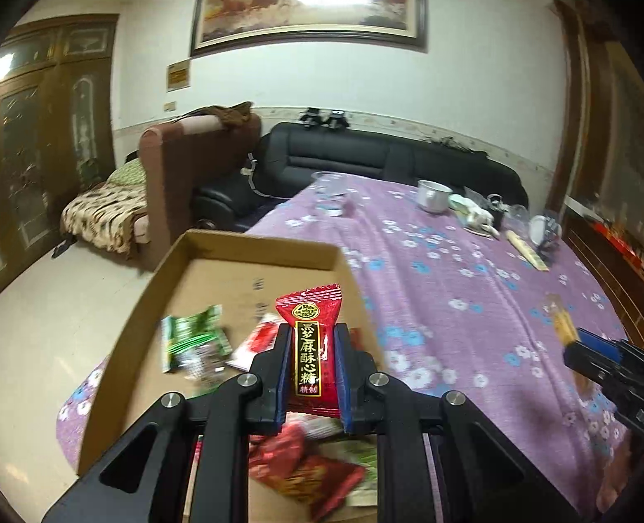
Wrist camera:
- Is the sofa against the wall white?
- No, it is black
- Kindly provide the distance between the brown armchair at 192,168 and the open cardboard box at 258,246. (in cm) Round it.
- approx. 116 cm
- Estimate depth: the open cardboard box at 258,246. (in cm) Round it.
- approx. 31 cm
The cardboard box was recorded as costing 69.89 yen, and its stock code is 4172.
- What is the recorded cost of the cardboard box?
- 69.89 yen
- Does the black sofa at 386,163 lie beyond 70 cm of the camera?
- yes
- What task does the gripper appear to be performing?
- Picking or placing packaged snacks
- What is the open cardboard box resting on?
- The table with the floral cloth
